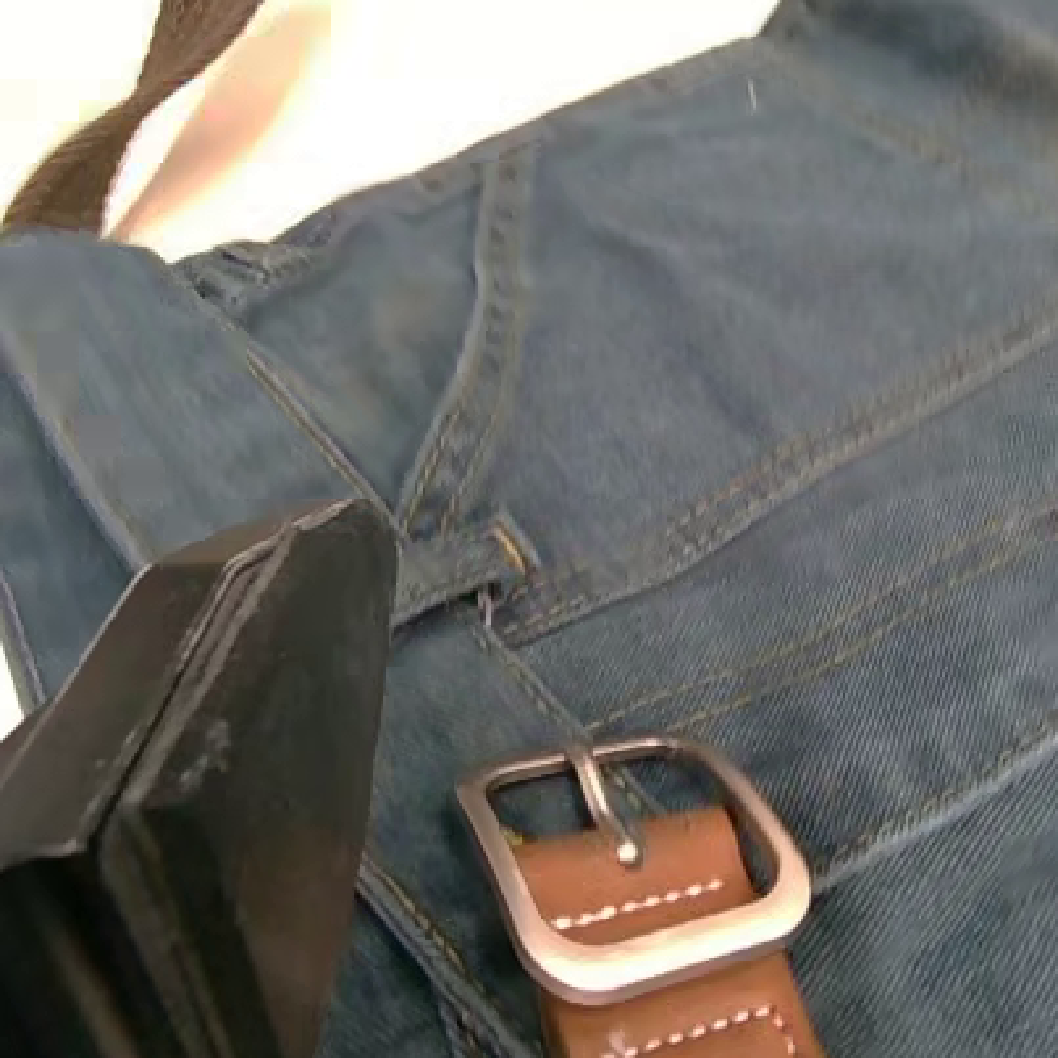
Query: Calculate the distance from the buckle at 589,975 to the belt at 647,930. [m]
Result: ~0.010 meters
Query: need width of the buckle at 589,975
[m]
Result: ~0.038 meters
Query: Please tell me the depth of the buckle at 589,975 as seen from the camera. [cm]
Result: ~12.2 centimeters
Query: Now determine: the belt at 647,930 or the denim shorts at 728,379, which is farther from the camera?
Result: The denim shorts
